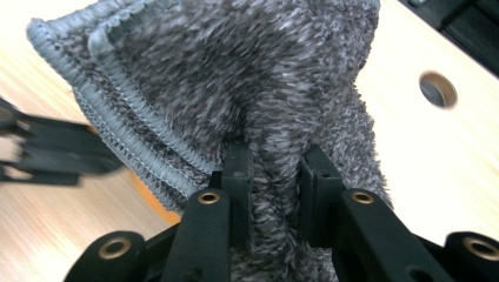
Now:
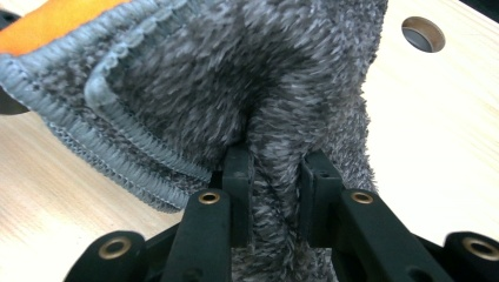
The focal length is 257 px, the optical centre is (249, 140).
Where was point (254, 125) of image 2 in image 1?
moved
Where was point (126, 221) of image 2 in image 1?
hidden
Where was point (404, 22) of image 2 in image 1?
[422, 76]
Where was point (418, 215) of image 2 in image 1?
hidden
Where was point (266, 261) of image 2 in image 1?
moved
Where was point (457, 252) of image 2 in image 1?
on the gripper
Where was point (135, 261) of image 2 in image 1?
on the gripper
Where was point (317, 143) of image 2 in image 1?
moved
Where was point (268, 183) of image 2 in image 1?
moved
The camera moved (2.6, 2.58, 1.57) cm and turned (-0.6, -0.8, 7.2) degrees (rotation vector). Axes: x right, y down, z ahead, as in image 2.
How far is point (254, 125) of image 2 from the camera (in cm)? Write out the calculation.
Match in image 1: it moved, so can't triangulate
Estimated depth ≈ 9.1 cm
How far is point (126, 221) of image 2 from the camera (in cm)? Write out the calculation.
Match in image 1: hidden, so can't triangulate
Estimated depth ≈ 17.3 cm
